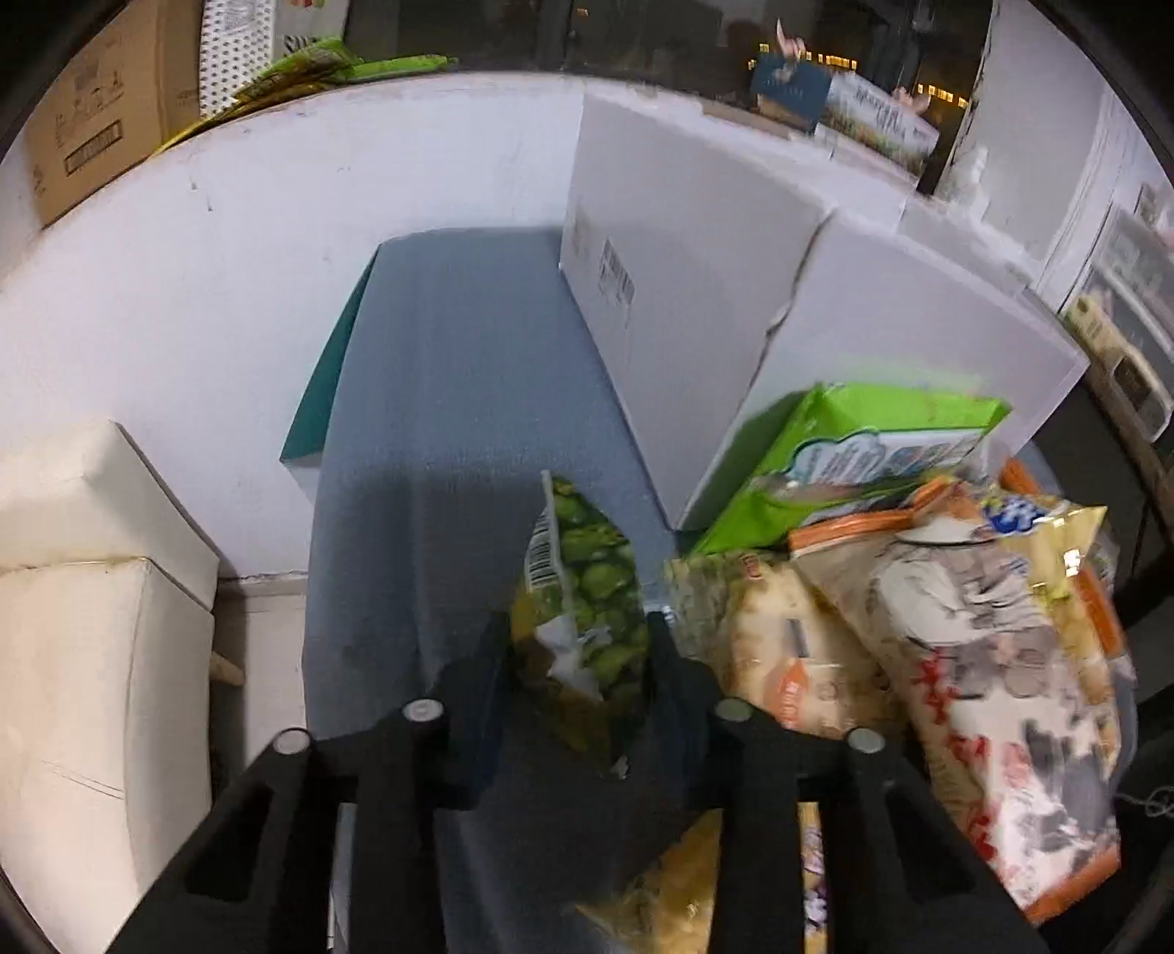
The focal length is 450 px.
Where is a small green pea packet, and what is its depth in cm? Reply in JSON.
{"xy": [577, 617], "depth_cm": 9.4}
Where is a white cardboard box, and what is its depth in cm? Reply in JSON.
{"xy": [723, 286], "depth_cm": 9.5}
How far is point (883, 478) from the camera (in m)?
0.12
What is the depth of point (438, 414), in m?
0.17
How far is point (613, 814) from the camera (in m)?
0.10
